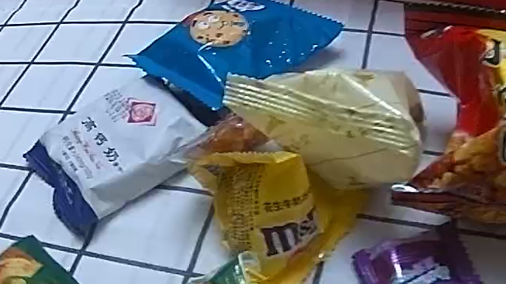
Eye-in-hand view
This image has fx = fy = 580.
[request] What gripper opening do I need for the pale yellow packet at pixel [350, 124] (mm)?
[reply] ~37 mm
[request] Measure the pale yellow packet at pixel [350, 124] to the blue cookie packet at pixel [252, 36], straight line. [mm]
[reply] ~93 mm
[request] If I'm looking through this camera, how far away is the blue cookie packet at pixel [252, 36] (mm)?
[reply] ~251 mm
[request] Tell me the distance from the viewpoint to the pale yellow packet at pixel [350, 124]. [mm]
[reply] ~180 mm
